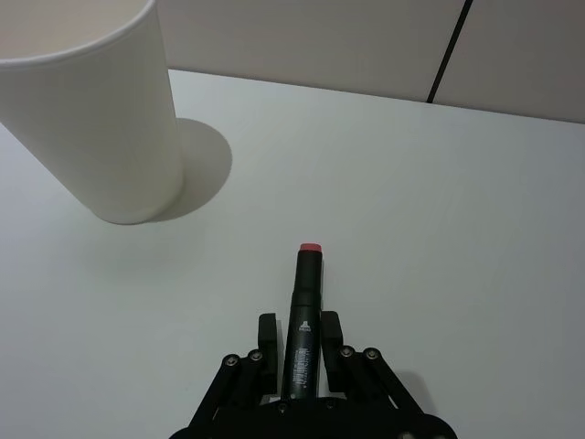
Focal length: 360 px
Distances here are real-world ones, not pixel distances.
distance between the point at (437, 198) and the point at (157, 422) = 20.5 centimeters.
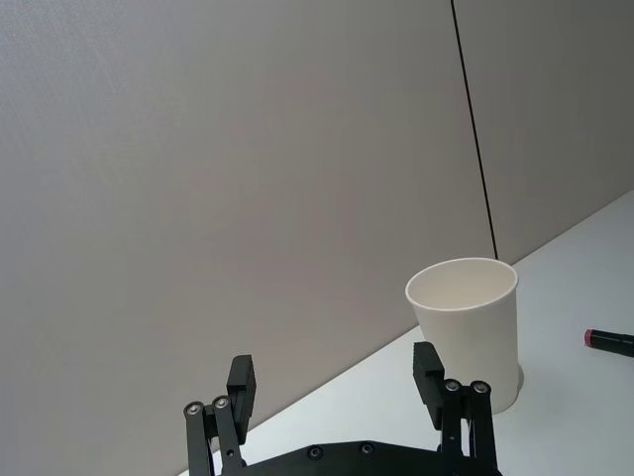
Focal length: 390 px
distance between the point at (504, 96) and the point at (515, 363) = 33.5 centimeters.
